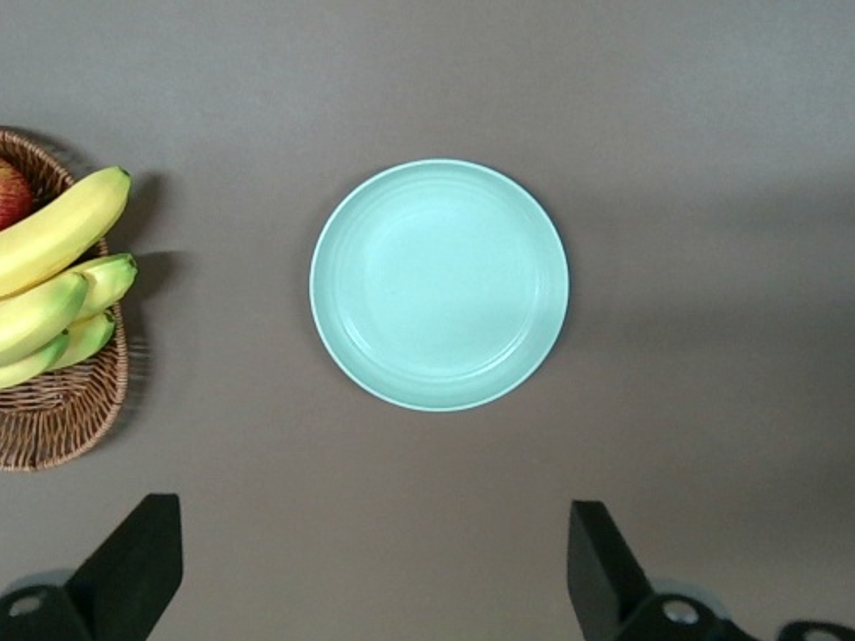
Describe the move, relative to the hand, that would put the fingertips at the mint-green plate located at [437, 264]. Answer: right by 2.5 cm, up by 4.9 cm and forward by 36.7 cm
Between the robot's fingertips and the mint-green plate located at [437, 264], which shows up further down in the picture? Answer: the robot's fingertips
